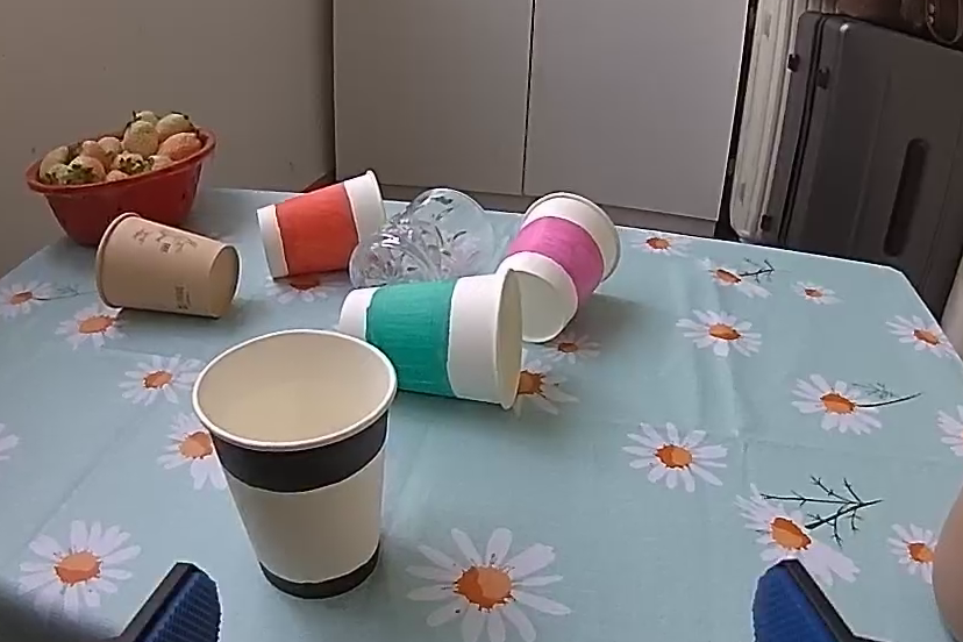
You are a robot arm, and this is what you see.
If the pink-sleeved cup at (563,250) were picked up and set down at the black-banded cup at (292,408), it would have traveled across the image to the left.
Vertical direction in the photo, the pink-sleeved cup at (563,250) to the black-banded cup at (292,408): down.
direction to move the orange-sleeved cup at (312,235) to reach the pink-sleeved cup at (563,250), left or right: right
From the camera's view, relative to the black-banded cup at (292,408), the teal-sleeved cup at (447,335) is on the right.
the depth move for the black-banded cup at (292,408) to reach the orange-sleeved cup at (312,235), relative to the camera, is farther
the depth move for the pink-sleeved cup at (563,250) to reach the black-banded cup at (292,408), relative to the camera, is closer
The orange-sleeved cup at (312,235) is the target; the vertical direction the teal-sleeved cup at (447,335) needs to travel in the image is up.
